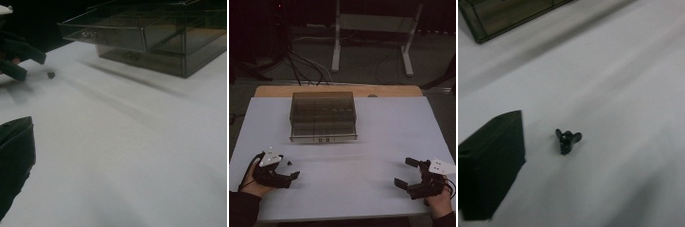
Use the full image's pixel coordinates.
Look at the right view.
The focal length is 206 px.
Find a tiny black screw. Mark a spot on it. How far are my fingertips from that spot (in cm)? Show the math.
Where the fingertips would meet: at (610, 127), depth ~ 11.4 cm
Tiny black screw: at (567, 139), depth ~ 12.4 cm
Ahead = object depth - fingertip depth = 12.4 - 11.4 = 1.0 cm
Right of the fingertips ~ -2.5 cm
Down from the fingertips ~ 0.8 cm
Straight-line distance = sqrt(ahead**2 + right**2 + down**2) = sqrt(1.0**2 + (-2.5)**2 + 0.8**2) = 2.8 cm
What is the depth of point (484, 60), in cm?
16.7
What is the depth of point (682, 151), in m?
0.132
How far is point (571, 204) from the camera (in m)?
0.112
